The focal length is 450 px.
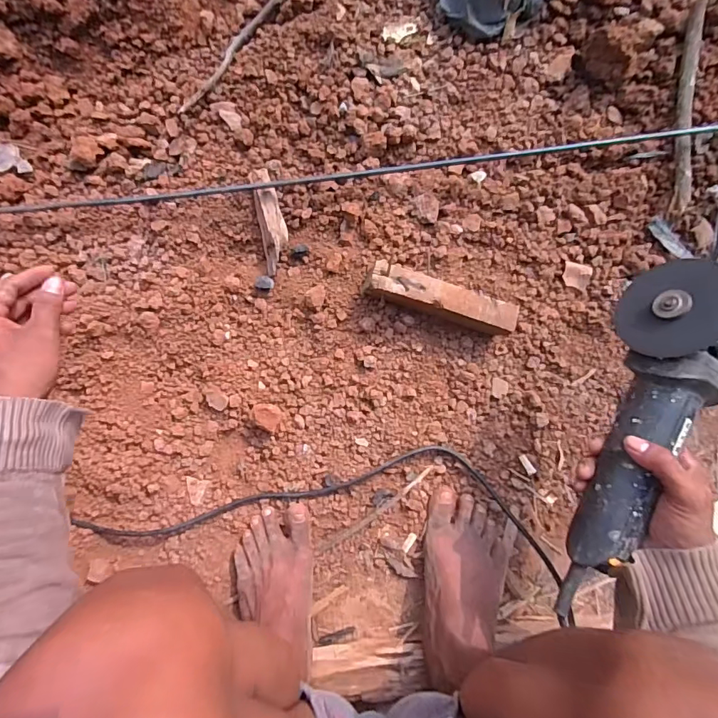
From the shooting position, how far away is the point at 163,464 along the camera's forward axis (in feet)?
1.911

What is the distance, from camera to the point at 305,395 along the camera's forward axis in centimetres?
59.2

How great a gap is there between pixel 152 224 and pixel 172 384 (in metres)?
0.210

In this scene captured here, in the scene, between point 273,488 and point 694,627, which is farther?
point 273,488

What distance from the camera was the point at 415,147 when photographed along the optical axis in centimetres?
58.6

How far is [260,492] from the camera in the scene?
598mm

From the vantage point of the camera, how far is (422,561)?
601mm

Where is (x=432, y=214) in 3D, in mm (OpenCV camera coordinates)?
(94, -189, 582)

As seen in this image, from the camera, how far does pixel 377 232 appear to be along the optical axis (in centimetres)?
57.5

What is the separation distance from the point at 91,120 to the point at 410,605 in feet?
2.518

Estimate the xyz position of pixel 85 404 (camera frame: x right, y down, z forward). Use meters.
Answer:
(-0.361, 0.059, 0.592)

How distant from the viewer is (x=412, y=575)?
60.1cm

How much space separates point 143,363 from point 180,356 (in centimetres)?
5.1

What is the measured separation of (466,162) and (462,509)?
0.450 meters

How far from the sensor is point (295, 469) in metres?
0.596

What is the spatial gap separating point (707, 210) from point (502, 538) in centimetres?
49.4

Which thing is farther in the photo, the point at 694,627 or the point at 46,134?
the point at 46,134

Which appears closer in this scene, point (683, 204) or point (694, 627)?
point (694, 627)

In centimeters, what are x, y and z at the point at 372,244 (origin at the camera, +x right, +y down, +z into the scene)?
(1.6, -14.9, 57.8)

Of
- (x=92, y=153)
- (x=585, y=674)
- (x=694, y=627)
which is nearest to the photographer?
(x=585, y=674)

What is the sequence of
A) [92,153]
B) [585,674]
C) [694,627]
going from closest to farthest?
[585,674] → [694,627] → [92,153]

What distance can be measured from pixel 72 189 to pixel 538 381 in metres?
0.670

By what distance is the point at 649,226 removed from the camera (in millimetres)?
590
